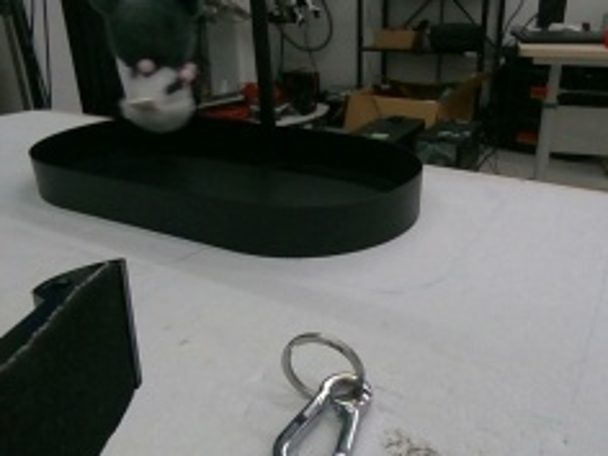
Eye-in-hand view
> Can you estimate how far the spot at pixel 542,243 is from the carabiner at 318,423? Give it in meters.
0.191 meters
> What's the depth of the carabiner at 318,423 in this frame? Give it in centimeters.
18.4 centimeters
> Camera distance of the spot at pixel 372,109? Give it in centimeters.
272.6 centimeters
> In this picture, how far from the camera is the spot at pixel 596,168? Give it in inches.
101.3 inches
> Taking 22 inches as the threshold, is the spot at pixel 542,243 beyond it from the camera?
no
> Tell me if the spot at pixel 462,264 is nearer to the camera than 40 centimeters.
yes
